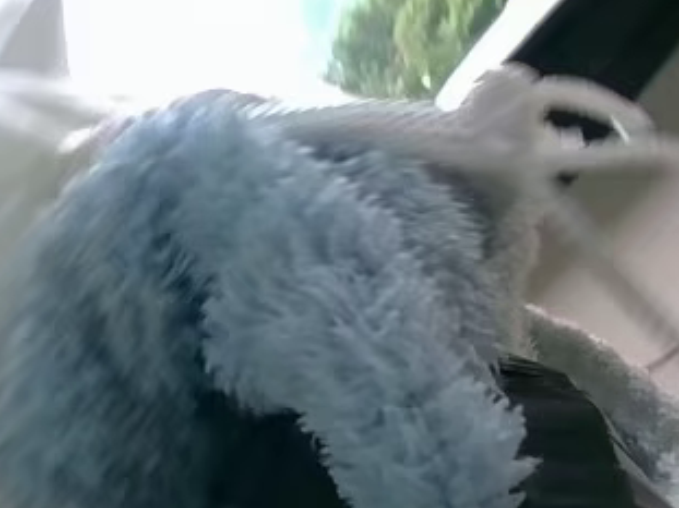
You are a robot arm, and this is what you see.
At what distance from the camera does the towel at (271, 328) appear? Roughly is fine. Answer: about 6 cm
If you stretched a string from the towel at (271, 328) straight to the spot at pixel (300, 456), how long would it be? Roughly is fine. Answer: about 1 cm
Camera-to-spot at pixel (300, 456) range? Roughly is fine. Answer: about 7 cm
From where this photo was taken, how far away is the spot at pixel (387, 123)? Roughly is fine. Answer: about 7 cm
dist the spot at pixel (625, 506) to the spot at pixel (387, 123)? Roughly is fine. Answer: about 4 cm
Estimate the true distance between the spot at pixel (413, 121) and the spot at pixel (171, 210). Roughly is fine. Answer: about 2 cm
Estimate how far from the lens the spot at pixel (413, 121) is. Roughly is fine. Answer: about 7 cm
